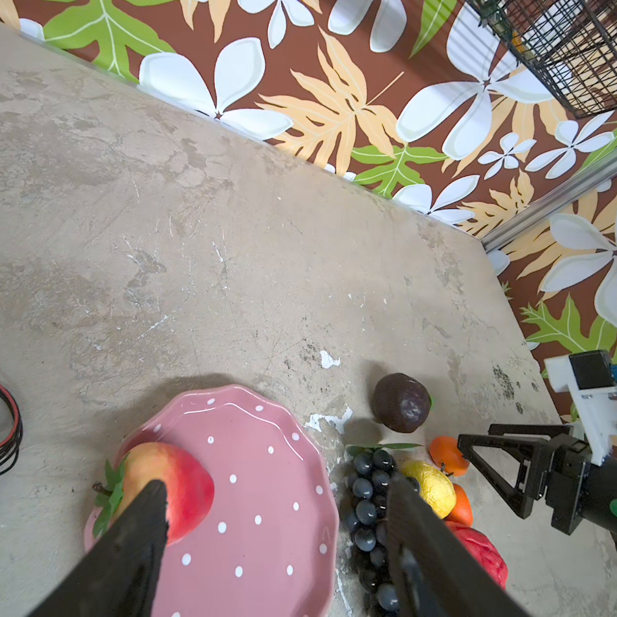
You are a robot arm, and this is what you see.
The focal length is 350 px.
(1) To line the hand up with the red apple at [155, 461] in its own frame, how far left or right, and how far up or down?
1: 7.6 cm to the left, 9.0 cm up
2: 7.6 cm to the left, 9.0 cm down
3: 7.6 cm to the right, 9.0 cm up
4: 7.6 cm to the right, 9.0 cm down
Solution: 2
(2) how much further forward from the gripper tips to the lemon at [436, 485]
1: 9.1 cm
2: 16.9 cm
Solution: 2
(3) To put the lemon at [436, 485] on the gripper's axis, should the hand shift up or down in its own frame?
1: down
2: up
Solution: 1
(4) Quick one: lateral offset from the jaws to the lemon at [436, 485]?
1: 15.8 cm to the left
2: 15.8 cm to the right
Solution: 2
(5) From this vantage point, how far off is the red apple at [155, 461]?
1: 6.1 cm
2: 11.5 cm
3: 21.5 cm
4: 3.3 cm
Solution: 3
